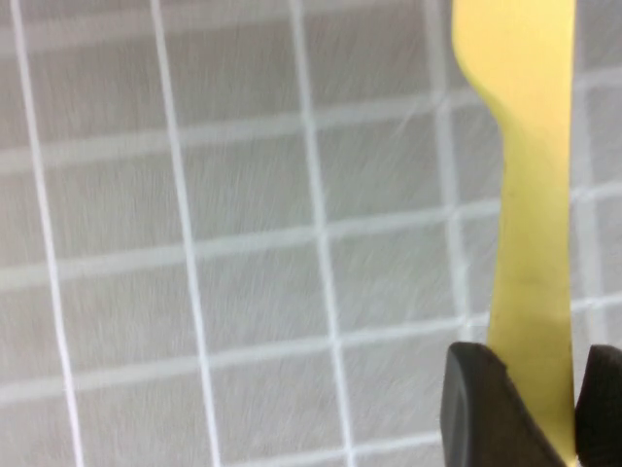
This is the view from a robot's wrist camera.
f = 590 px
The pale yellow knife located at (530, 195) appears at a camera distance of 4 inches.
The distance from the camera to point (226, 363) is 9 inches.
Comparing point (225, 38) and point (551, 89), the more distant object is point (225, 38).
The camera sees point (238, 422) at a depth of 9 inches.
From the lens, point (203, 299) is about 9 inches away.
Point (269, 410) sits 9 inches from the camera.
